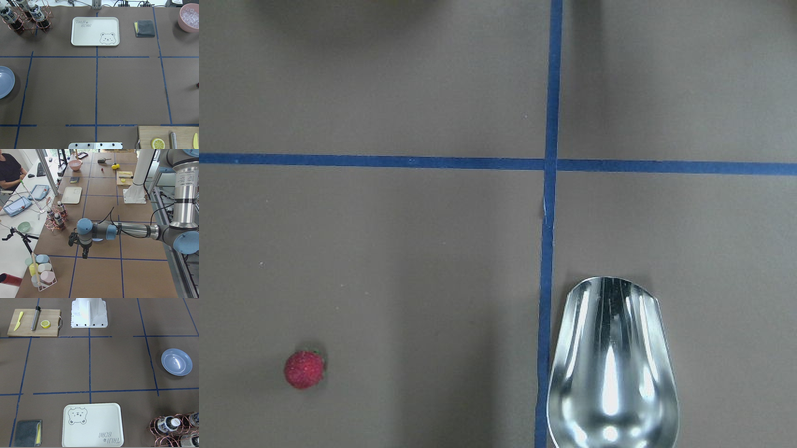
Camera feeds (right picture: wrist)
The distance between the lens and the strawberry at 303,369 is 36.2 cm.
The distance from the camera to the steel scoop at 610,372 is 33.9 cm.
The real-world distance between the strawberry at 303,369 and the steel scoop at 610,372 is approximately 25.3 cm.
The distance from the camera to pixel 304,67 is 39.3 cm.
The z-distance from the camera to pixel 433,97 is 38.1 cm.
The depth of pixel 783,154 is 35.2 cm.
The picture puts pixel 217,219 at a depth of 39.8 cm.
